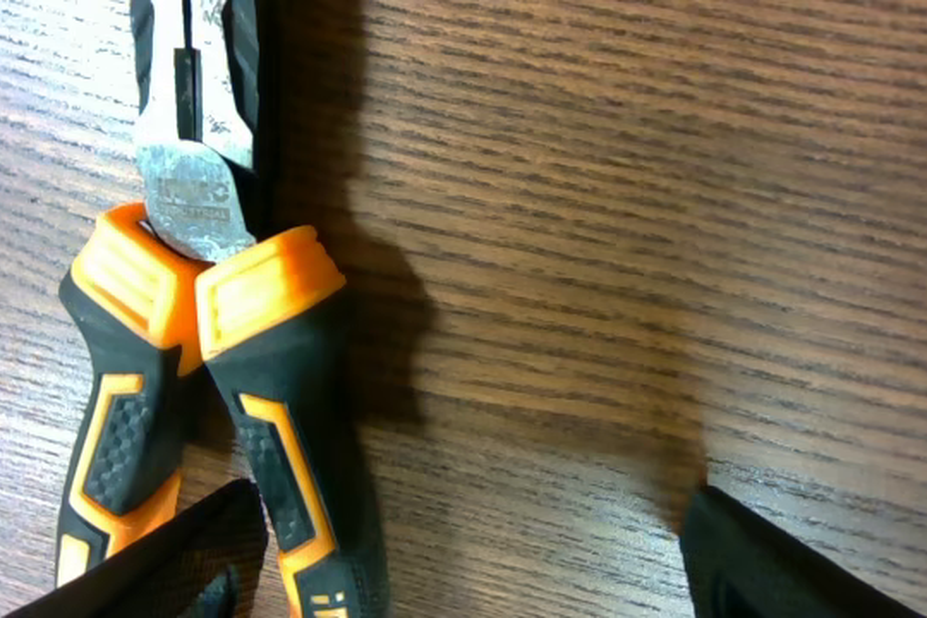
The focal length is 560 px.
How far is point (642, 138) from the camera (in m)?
0.081
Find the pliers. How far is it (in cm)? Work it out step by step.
Pixel: (194, 301)
Edge pixels: (67, 309), (344, 309)
Span in pixels = 344 - 67 = 277 px
Real span ≈ 3.9 cm
Depth = focal length * real span / span in pixels = 560 * 3.9 / 277 = 7.9 cm
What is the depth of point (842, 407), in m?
0.089
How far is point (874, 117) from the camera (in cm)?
7.7
